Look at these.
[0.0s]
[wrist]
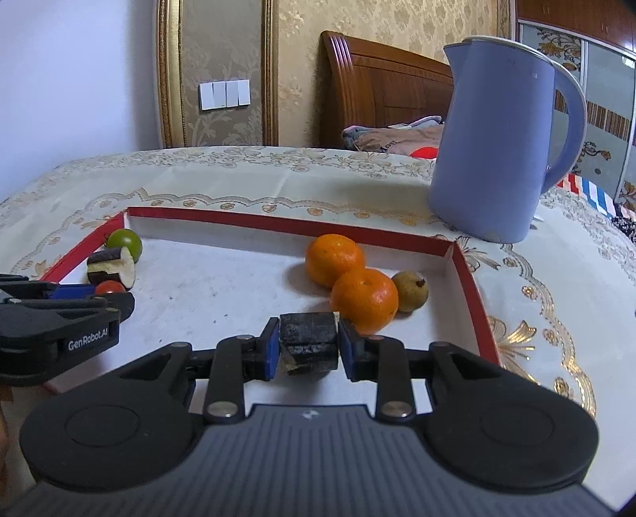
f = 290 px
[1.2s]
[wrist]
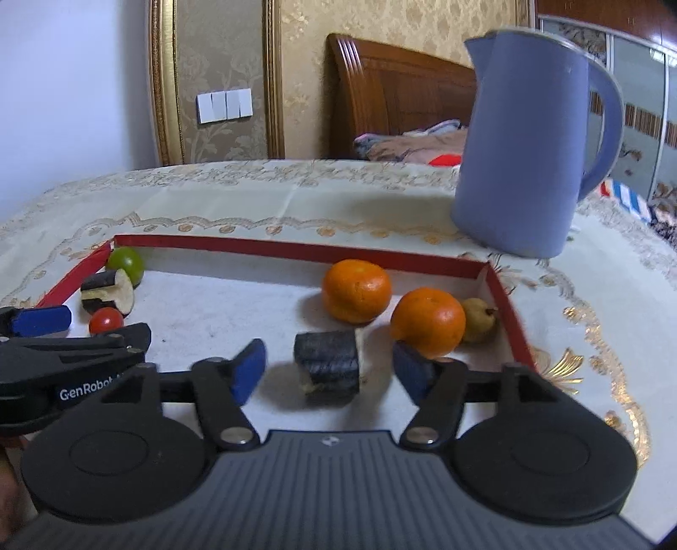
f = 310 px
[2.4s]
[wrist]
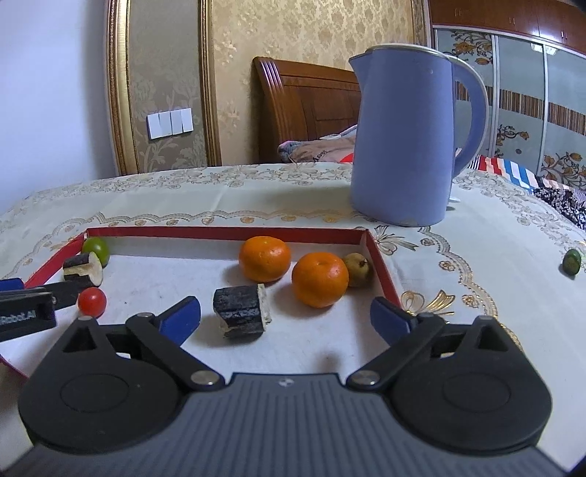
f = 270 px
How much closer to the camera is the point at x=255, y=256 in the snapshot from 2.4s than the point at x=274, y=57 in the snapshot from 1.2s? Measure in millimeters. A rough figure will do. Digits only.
613
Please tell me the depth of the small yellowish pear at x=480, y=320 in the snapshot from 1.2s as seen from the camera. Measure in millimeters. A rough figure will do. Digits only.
177
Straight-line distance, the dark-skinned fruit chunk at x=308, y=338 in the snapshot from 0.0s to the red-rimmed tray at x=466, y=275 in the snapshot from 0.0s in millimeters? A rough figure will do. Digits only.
133
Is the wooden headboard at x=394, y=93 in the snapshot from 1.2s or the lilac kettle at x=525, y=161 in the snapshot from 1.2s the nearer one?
lilac kettle
